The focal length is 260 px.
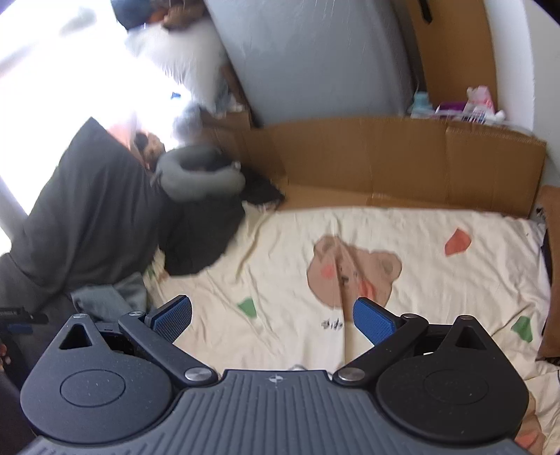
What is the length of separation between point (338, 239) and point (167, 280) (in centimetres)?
46.6

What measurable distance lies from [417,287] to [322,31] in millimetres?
587

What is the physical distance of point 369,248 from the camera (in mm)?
527

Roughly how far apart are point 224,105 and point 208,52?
0.184 metres

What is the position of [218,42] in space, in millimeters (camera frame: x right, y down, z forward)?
(-185, -592, 609)

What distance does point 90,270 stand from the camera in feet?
1.956

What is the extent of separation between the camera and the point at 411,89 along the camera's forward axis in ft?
1.987

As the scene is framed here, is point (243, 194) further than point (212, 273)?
Yes

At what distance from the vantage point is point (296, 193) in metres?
0.806

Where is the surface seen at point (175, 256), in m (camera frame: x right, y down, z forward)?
(-0.291, 0.054, 0.684)

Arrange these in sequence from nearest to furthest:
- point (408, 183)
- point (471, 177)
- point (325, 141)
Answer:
point (471, 177) < point (408, 183) < point (325, 141)

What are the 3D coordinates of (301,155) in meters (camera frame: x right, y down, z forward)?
(0.066, -0.243, 0.742)

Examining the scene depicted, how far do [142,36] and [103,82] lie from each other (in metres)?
0.202

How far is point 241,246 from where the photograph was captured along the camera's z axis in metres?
0.651

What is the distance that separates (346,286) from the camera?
0.479 m

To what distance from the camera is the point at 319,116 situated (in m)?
0.633

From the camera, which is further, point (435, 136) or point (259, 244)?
point (259, 244)

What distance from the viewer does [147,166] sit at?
76.1cm

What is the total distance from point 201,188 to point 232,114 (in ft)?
0.833

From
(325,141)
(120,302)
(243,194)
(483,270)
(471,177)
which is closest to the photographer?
(483,270)

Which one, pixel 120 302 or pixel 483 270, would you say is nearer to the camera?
pixel 483 270

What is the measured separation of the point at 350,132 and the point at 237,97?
0.371 metres

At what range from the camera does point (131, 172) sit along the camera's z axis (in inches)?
26.85
